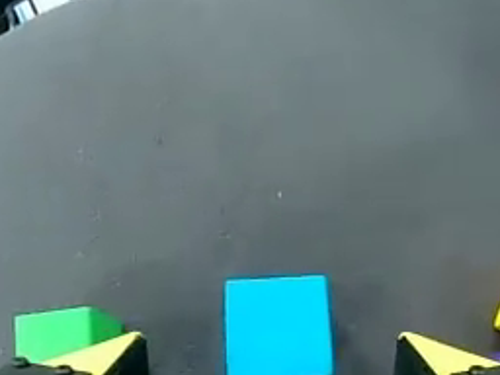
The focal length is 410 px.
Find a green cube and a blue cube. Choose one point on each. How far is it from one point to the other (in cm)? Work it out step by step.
Green cube: at (45, 334), depth ~ 10.7 cm
Blue cube: at (280, 342), depth ~ 11.1 cm
Difference in the image plane ~ 7.3 cm
Depth difference = 11.1 - 10.7 = 0.4 cm
Straight-line distance = sqrt(difference in the image plane**2 + depth difference**2) = sqrt(7.3**2 + 0.4**2) = 7.3 cm
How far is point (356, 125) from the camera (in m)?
0.180
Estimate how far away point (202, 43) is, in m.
0.202
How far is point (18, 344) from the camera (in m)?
0.105
